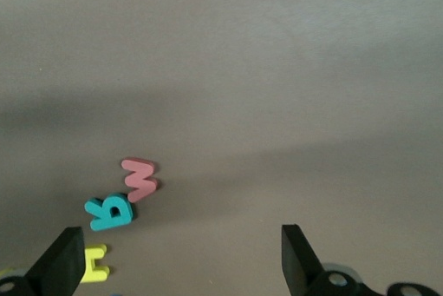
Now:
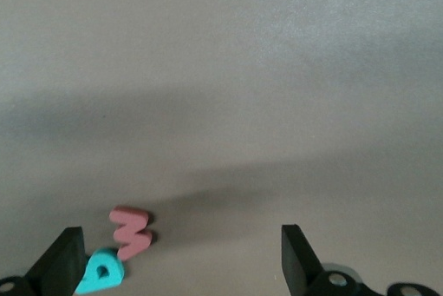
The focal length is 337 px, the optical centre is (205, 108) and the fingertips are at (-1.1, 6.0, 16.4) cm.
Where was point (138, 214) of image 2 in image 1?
[146, 163]
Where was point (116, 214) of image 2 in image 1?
[127, 163]
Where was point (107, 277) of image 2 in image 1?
[118, 217]
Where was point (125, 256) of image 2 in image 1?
[134, 199]
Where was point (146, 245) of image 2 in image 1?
[153, 189]
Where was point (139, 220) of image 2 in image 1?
[147, 168]
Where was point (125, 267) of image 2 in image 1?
[134, 209]
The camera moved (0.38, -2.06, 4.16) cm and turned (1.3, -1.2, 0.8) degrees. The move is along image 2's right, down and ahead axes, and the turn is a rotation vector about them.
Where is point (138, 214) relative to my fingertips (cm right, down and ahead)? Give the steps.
Match in image 1: (146, 163)
Lens distortion: small
With the camera's turn undone = (146, 163) rotated by (-1.3, 1.2, -0.8) degrees = (154, 171)
Shift in y = 171 - 214 = -43 px
Pixels from centre = 171 - 108 = 63 px
Depth = (focal length * move down - pixels from centre * move ahead) / shift = (337 * (-2.06) - 63 * 4.16) / (-43) = (-694.22 - 262.08) / (-43) = -956.3 / (-43) = 22.2 cm
Right of the camera = (x - centre x) * depth / focal length = (138 - 205) * 22.2 / 337 = -4.4 cm
Down from the camera = (y - centre y) * depth / focal length = (214 - 108) * 22.2 / 337 = 7.0 cm
From the fingertips = (right, down, depth) - fingertips = (-4.4, 7.0, 22.2) - (-1.1, 6.0, 16.4) = (-3.3, 1.0, 5.8) cm
Between the fingers? no
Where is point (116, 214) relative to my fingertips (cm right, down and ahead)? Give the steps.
Match in image 1: (127, 163)
Lens distortion: small
With the camera's turn undone = (127, 163) rotated by (-1.3, 1.2, -0.8) degrees = (135, 172)
Shift in y = 172 - 214 = -42 px
Pixels from centre = 172 - 108 = 64 px
Depth = (focal length * move down - pixels from centre * move ahead) / shift = (337 * (-2.06) - 64 * 4.16) / (-42) = (-694.22 - 266.24) / (-42) = -960.46 / (-42) = 22.9 cm
Right of the camera = (x - centre x) * depth / focal length = (116 - 205) * 22.9 / 337 = -6.0 cm
Down from the camera = (y - centre y) * depth / focal length = (214 - 108) * 22.9 / 337 = 7.2 cm
From the fingertips = (right, down, depth) - fingertips = (-6.0, 7.2, 22.9) - (-1.1, 6.0, 16.4) = (-4.9, 1.2, 6.5) cm
Between the fingers? no
